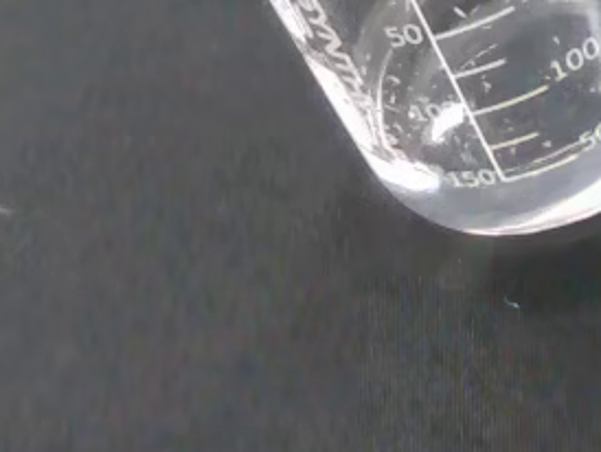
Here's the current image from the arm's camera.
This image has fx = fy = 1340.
* **distance to pixel x=262, y=12 minus distance to pixel x=538, y=66:** 0.092 metres
* **measured depth of pixel x=281, y=64:** 0.292 metres
* **sensor-to-pixel x=347, y=334 distance:** 0.242 metres
* **pixel x=354, y=323 range from camera:** 0.243 metres
* **camera range to pixel x=42, y=71:** 0.327 metres
* **pixel x=503, y=407 camera distance:** 0.221 metres
* **line length pixel x=347, y=334 to pixel x=42, y=71:** 0.125 metres
